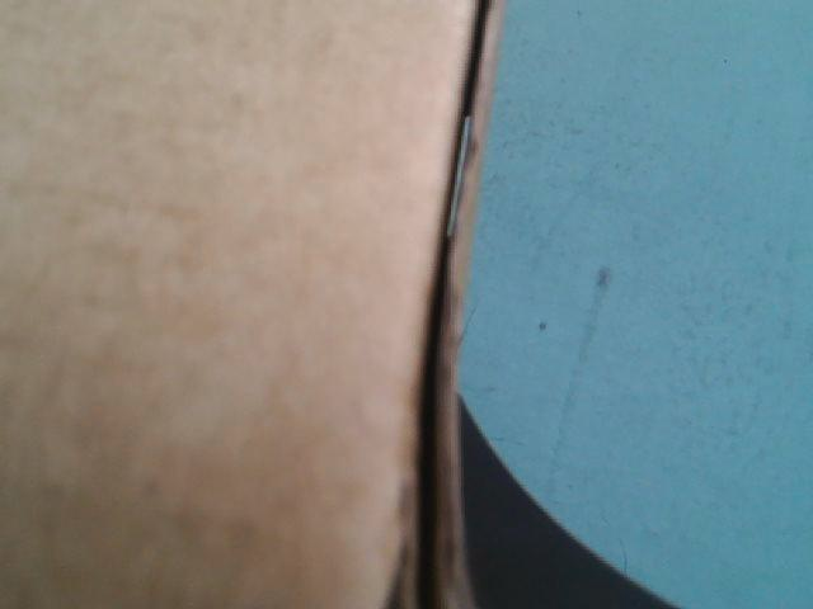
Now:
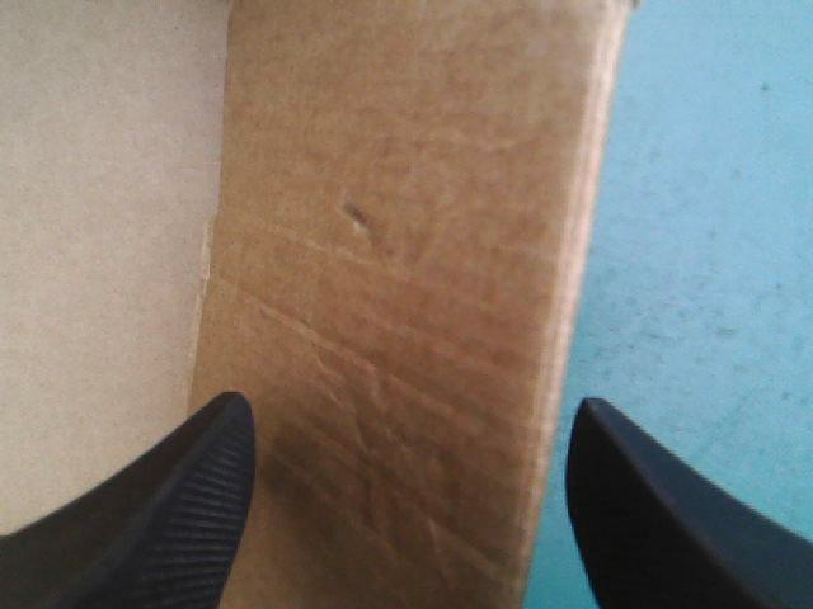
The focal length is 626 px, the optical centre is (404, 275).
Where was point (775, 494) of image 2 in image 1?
[622, 221]
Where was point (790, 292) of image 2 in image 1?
[609, 106]
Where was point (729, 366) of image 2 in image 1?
[582, 146]
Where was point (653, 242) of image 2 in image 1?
[530, 81]
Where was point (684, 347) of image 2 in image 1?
[554, 136]
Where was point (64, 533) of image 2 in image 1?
on the gripper
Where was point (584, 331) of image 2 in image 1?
[496, 128]
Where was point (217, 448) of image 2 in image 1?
on the gripper
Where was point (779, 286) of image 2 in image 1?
[602, 103]
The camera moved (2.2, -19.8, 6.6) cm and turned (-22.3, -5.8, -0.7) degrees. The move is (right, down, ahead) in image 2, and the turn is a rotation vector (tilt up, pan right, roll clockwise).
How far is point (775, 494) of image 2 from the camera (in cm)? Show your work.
Match in image 1: (622, 221)
Lens distortion: small
With the camera's turn undone = (622, 221) rotated by (22.3, 5.8, 0.7) degrees = (731, -53)
Disparity in y = -53 − 494 = -547 px
Pixels from centre = -53 − 275 = -328 px
Depth = (focal length × move down − pixels from centre × move ahead) ÷ disparity = (626 × (-19.8) − (-328) × 6.6) ÷ (-547) = (-12394.8 − (-2164.8)) ÷ (-547) = -10230 ÷ (-547) = 18.7 cm
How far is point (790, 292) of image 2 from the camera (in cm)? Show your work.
Match in image 1: (609, 106)
Lens distortion: small
With the camera's turn undone = (609, 106) rotated by (22.3, 5.8, 0.7) degrees = (742, -217)
Disparity in y = -217 − 292 = -509 px
Pixels from centre = -217 − 275 = -492 px
Depth = (focal length × move down − pixels from centre × move ahead) ÷ disparity = (626 × (-19.8) − (-492) × 6.6) ÷ (-509) = (-12394.8 − (-3247.2)) ÷ (-509) = -9147.6 ÷ (-509) = 18.0 cm
